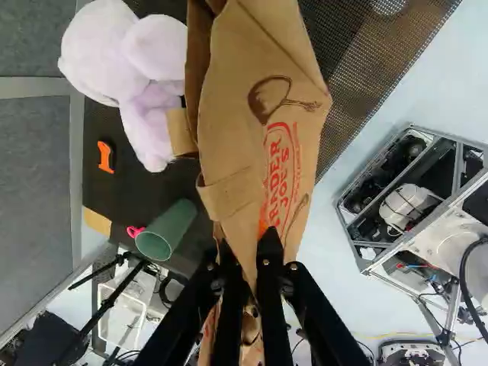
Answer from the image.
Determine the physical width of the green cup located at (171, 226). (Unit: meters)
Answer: 0.08 meters
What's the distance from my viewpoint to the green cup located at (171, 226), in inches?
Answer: 17 inches
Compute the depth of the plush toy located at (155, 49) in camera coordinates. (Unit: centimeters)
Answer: 25 centimeters
